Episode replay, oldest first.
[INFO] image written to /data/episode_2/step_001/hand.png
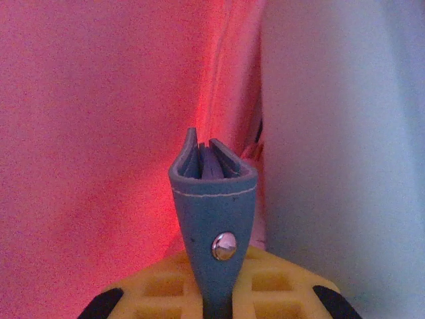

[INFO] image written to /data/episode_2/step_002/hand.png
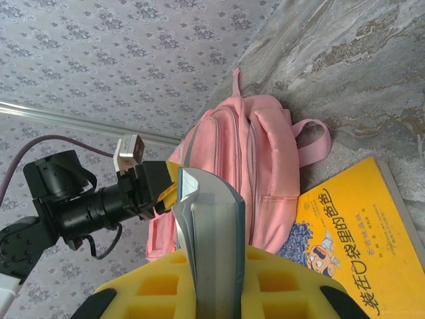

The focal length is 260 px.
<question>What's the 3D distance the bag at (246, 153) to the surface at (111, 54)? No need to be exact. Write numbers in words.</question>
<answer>Four hundred ninety millimetres.</answer>
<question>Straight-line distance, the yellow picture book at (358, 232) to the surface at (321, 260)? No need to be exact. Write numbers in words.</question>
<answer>Sixty-one millimetres.</answer>
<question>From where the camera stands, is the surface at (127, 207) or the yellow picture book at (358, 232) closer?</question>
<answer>The yellow picture book at (358, 232).</answer>
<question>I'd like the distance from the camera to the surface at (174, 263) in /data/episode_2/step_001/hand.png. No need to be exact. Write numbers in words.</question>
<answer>Seventy-six millimetres.</answer>
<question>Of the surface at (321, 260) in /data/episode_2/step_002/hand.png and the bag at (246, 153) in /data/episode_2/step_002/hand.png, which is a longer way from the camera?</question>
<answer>The bag at (246, 153) in /data/episode_2/step_002/hand.png.</answer>
